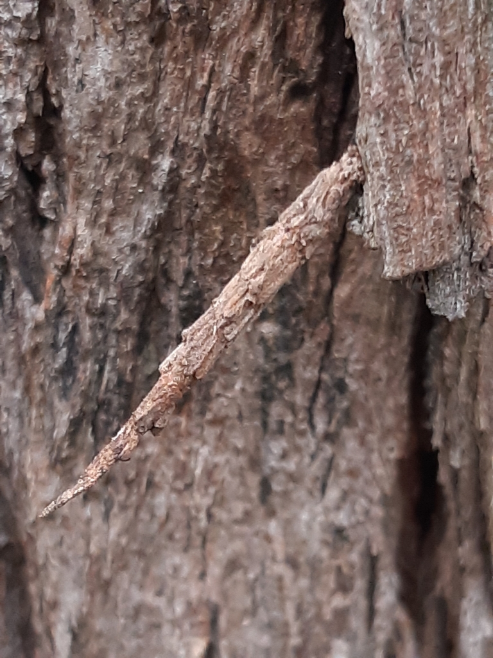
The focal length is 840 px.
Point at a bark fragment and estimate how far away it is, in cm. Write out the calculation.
Location: (235, 307)
Edge pixels: (45, 515), (358, 155)
Span in pixels = sqrt((358 - 45)^2 + (515 - 155)^2) = 477 px
True span ≈ 4.0 cm
Depth = focal length * true span / span in pixels = 840 * 4.0 / 477 = 7.0 cm
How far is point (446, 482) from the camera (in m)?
0.09
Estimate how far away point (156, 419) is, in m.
0.07
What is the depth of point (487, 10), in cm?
6.8
